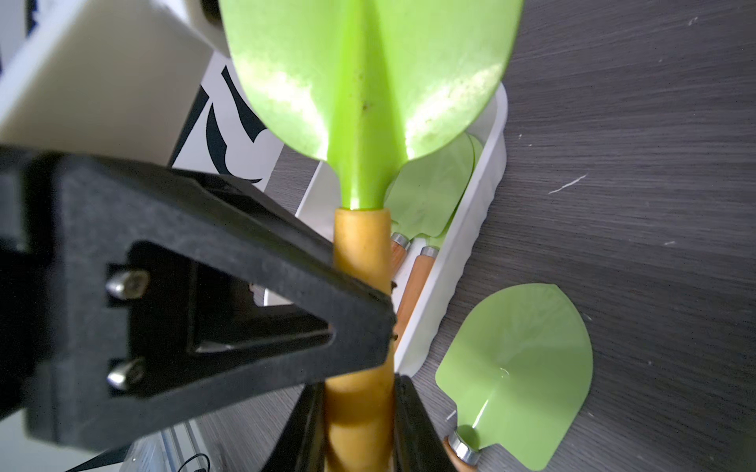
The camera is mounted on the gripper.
1. What's the remaining forward stroke to the brown handle located at column 423, row 262 (inches)? Answer in JSON.
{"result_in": 4.5}
2. is it lined up with the brown handle located at column 423, row 262 within 0.8 inches or not
Answer in JSON.
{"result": false}
